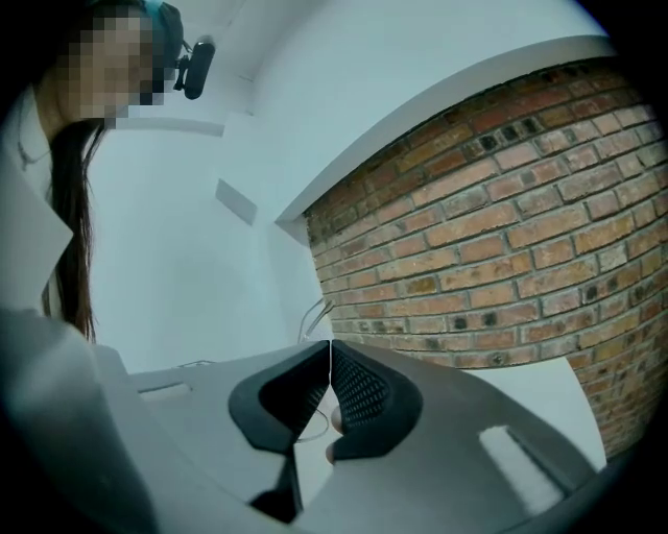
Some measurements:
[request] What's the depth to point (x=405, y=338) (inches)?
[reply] 17.7
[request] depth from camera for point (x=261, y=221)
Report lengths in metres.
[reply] 0.653
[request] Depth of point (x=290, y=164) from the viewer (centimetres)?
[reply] 51.4
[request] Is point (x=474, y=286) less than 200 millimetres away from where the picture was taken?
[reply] Nope.
